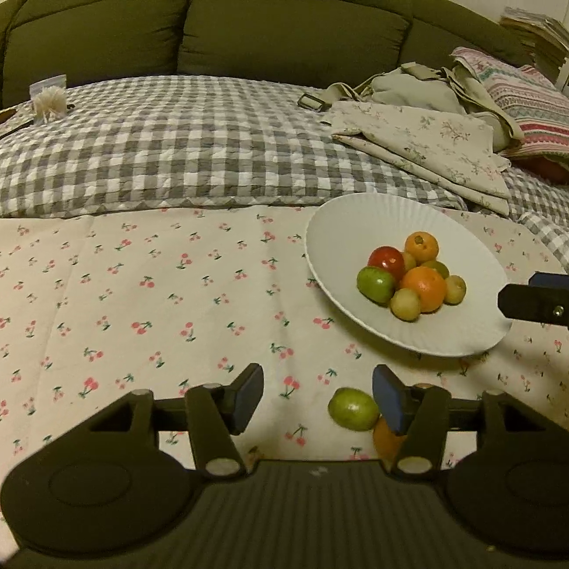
<question>Any idea how wide the green fruit near (352,409) is?</question>
<answer>~34mm</answer>
<question>Looking at this photo, what's the depth of the white plate near (353,227)?</question>
<answer>~331mm</answer>
